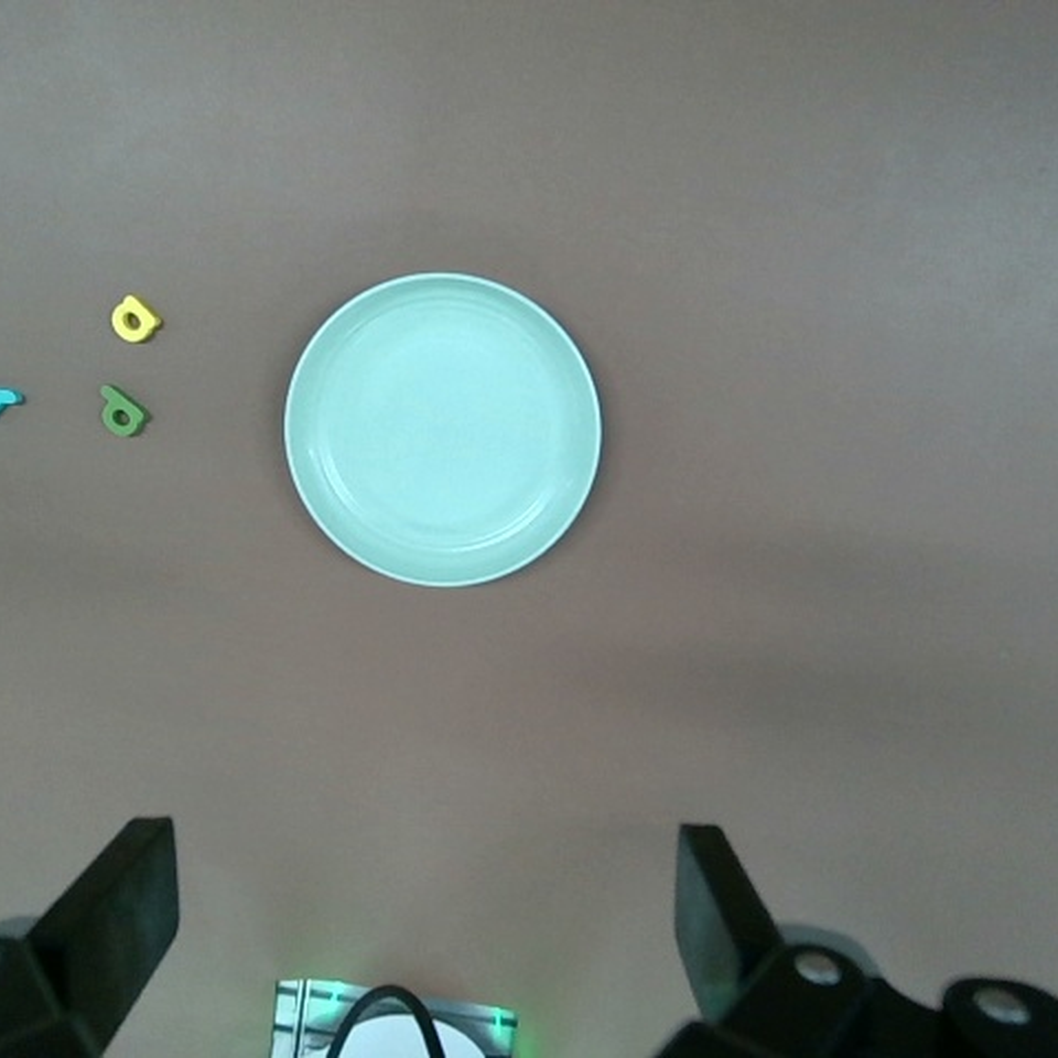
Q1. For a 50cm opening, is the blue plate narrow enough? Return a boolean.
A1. True

